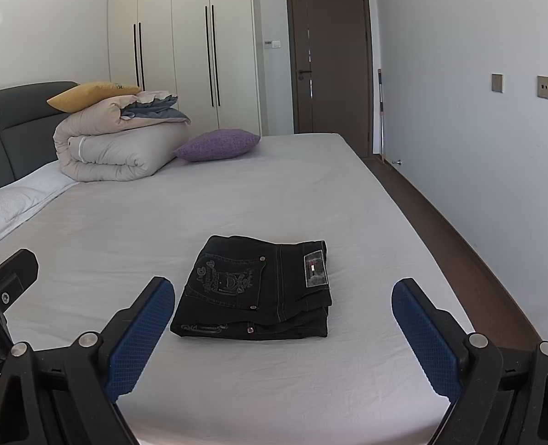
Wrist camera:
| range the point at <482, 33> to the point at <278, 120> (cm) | 272.6 |
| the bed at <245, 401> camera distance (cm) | 34.2 |
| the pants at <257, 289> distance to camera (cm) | 51.4 |
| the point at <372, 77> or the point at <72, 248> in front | point at <72, 248> |
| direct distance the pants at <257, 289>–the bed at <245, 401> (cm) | 21.6 |
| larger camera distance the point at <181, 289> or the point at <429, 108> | point at <429, 108> |
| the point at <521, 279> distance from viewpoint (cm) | 101.2 |
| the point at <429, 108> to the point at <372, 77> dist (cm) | 148.4 |
